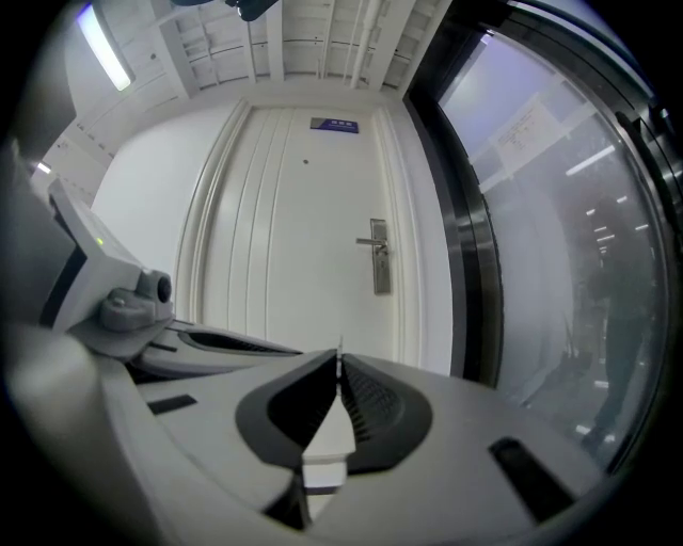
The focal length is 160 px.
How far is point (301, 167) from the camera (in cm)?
67.7
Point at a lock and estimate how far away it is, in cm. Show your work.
Position in the image: (379, 258)
Opposite edges: (370, 220), (377, 294)
Size in the image = √((377 - 370)² + (294 - 220)²) = 74 px
True size ≈ 32.1 cm
Distance from the camera = focal length × true size / size in the image = 160 × 32.1 / 74 = 69.4 cm
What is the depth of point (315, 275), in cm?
61.6
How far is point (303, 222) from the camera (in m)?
0.640
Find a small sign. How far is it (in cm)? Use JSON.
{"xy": [333, 126], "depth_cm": 75.0}
